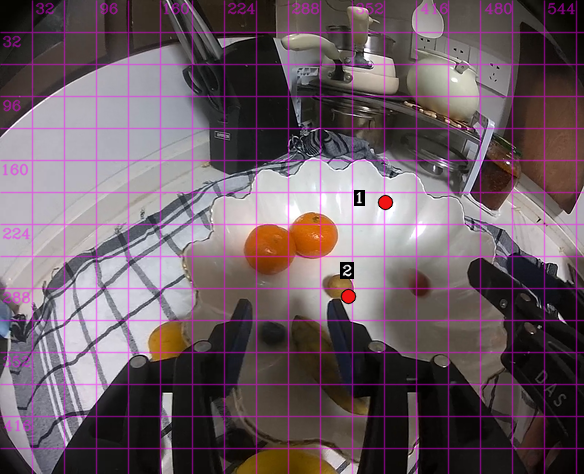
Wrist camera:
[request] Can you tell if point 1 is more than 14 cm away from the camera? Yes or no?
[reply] yes
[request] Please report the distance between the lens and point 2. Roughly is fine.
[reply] It's roughly 19 cm from the lens.
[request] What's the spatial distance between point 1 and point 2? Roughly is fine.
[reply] Just about 13 cm.
